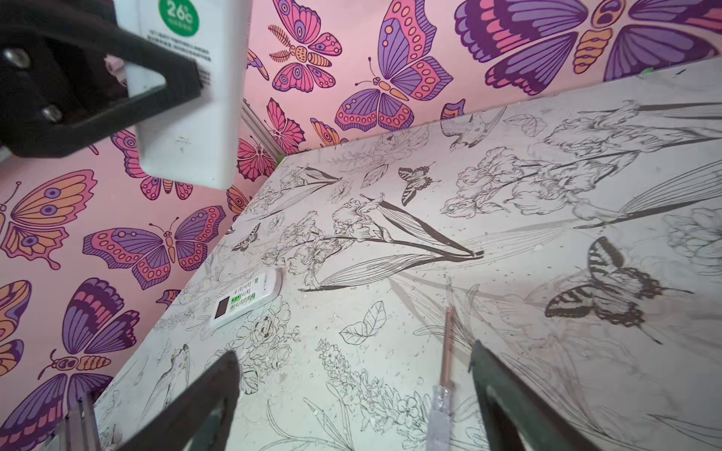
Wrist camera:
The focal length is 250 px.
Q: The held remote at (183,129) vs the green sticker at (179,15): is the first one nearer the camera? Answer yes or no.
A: No.
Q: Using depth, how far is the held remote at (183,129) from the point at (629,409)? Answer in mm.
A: That's roughly 327 millimetres.
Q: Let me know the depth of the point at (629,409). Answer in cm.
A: Looks like 17.0 centimetres.
